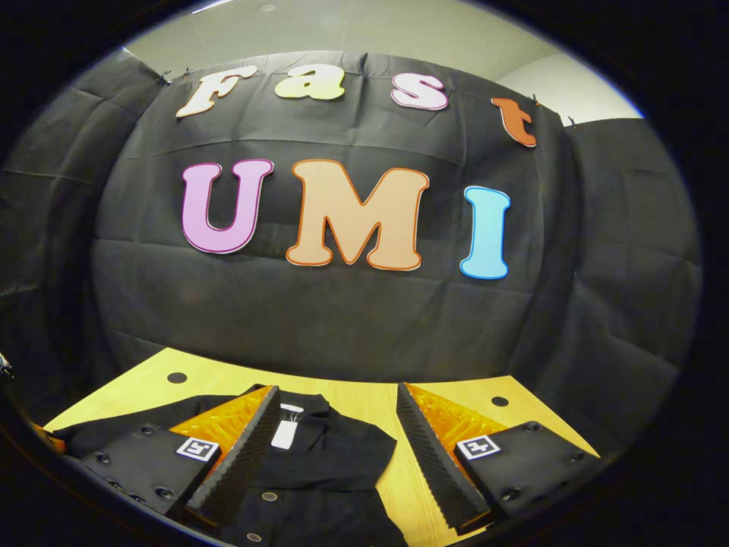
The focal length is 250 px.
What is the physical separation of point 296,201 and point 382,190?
8.89 inches

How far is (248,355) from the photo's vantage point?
0.65m

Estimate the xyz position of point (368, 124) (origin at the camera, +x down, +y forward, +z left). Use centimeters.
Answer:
(-50.0, 62.1, -2.8)

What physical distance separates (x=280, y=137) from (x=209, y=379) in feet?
2.54

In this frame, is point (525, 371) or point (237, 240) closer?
point (237, 240)

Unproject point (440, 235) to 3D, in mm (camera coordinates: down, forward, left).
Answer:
(-121, 665, -212)

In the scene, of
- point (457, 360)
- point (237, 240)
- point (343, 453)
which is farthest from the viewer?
point (457, 360)

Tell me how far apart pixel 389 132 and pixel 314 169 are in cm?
26.2

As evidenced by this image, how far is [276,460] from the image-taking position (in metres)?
0.29

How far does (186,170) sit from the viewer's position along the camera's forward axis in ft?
1.78

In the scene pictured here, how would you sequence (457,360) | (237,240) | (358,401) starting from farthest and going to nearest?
(457,360) > (237,240) > (358,401)

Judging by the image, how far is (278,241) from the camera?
0.62 meters

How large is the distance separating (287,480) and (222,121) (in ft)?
3.32

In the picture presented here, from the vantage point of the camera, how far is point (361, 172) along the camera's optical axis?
62.4cm

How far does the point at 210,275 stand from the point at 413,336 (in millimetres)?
607

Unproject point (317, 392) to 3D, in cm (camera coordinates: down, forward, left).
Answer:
(33.6, 55.3, 11.3)

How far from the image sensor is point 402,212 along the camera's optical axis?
646mm

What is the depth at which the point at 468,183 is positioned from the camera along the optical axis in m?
0.66

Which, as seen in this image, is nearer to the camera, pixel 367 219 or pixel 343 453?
pixel 343 453

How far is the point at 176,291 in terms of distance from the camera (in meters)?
0.58

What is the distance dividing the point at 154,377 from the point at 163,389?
0.227 feet

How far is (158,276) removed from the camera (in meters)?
0.56

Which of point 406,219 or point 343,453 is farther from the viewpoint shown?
point 406,219
